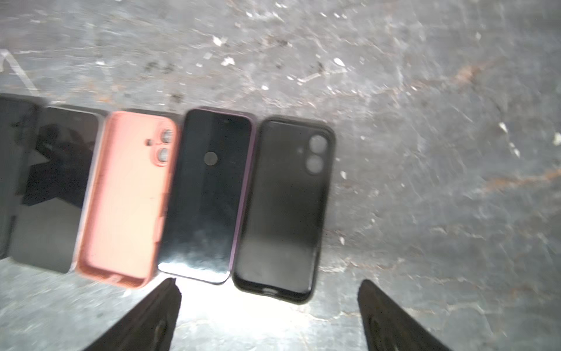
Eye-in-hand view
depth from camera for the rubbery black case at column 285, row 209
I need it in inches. 7.3 in.
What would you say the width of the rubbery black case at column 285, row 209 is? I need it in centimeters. 7.3 cm.
